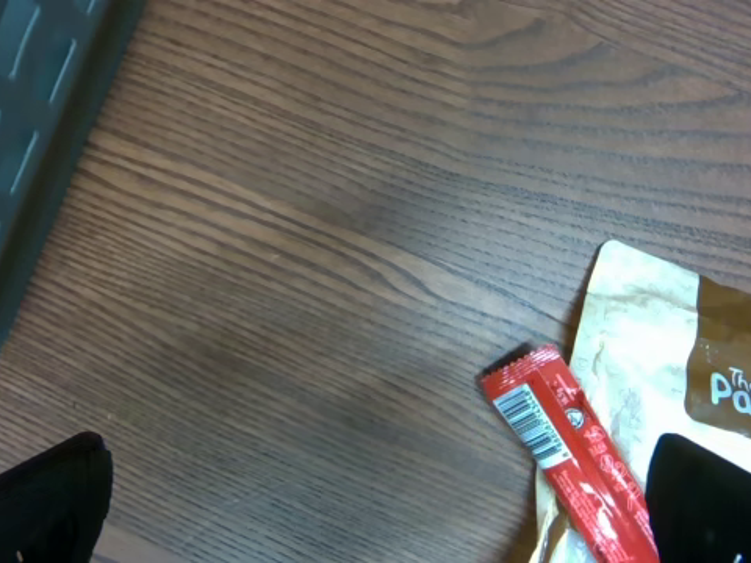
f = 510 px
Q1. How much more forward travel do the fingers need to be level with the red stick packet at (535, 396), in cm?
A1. 9.4 cm

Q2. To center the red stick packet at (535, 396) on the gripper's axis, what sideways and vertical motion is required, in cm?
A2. right by 6.7 cm, down by 5.9 cm

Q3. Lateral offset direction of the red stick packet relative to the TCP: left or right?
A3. right

